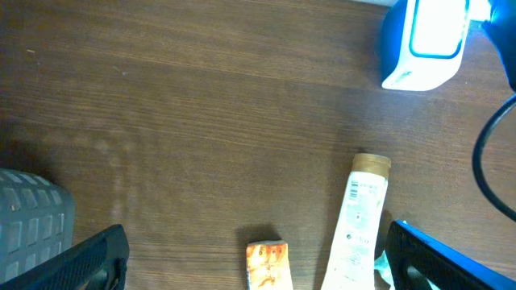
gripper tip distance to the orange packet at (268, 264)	0.260 meters
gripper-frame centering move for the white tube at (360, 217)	0.133 meters right, 0.162 meters down
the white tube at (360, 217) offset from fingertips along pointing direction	0.193 meters
